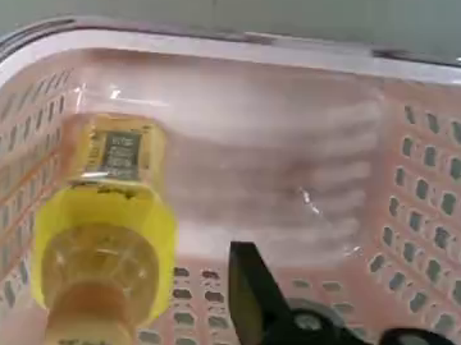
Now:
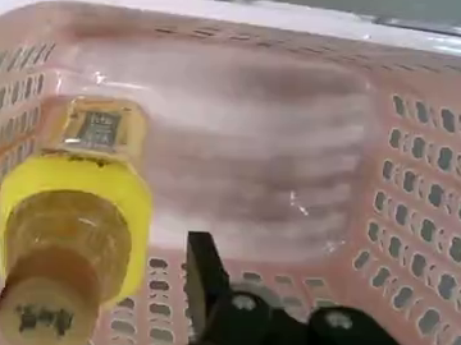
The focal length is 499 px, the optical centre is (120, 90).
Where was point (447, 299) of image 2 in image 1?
out of view
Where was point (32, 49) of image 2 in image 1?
[54, 76]
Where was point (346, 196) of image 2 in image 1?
[360, 202]
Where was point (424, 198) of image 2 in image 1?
[437, 206]
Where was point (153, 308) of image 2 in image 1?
[176, 317]
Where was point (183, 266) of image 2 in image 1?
[205, 274]
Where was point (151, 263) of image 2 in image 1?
[174, 274]
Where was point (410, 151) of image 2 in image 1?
[422, 160]
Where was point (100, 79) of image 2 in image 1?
[118, 96]
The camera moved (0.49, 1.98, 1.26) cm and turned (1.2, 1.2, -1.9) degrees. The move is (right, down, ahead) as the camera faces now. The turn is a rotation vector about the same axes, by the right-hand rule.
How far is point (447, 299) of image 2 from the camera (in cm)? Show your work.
Same point in image 1: out of view, so can't triangulate
Depth by eye ≈ 26.1 cm
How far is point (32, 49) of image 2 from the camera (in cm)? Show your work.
Same point in image 1: (54, 76)
Lens distortion: small
With the camera's turn undone = (54, 76) rotated by (-1.2, -1.2, 1.9) degrees = (44, 84)
Disparity in y = 84 − 49 = 35 px
Pixels from centre = 84 − 90 = -6 px
Depth = (focal length × move down − pixels from centre × move ahead) / disparity = (499 × 1.98 − (-6) × 1.26) / 35 = (988.02 − (-7.56)) / 35 = 995.58 / 35 = 28.4 cm
